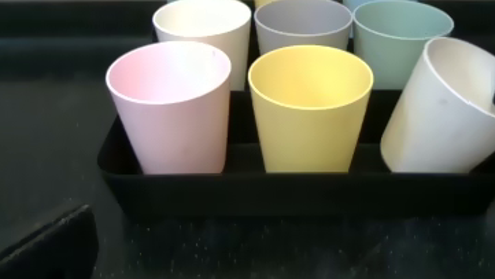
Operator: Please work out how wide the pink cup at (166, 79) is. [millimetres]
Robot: approx. 64 millimetres
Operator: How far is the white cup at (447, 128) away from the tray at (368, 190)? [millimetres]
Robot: approx. 60 millimetres
